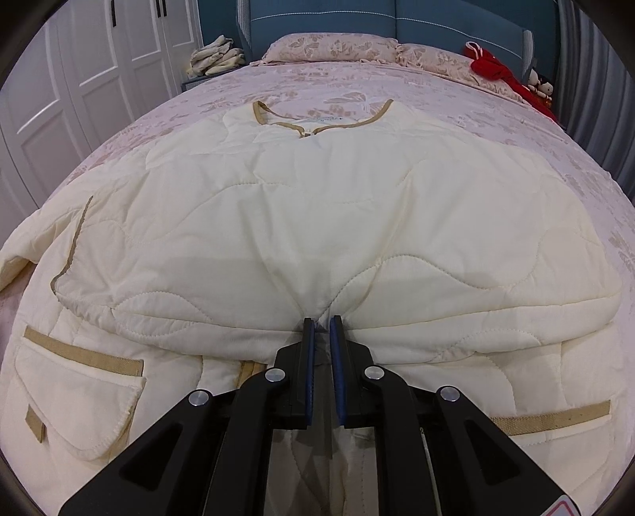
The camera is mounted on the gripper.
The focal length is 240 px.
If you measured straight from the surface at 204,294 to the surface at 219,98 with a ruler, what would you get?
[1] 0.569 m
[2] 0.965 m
1
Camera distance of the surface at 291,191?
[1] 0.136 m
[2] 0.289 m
1
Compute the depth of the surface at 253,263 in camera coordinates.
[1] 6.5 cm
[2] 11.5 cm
2
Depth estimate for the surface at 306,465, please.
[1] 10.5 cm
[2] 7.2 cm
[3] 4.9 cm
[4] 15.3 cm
2
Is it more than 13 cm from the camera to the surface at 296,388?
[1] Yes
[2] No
2
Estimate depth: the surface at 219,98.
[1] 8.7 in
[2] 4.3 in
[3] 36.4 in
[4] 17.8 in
4
